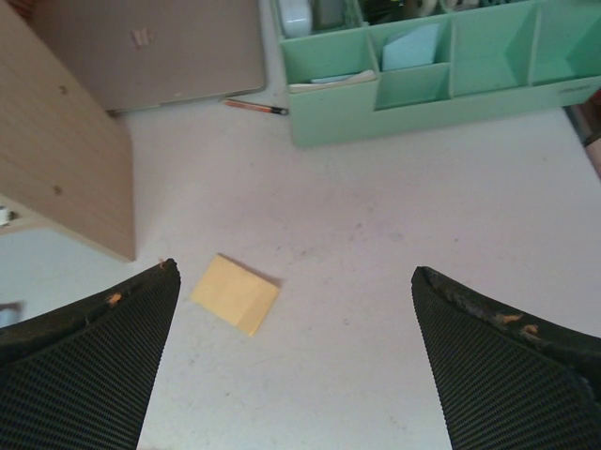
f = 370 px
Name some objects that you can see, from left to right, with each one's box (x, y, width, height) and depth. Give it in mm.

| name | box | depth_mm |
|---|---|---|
| wooden board | [0, 1, 135, 259] | 294 |
| silver laptop | [32, 0, 234, 111] | 462 |
| yellow sticky note | [191, 255, 88, 81] | 357 |
| green desk organizer | [271, 0, 330, 146] | 369 |
| white cylindrical container | [279, 0, 34, 38] | 361 |
| light blue paper | [382, 23, 57, 48] | 365 |

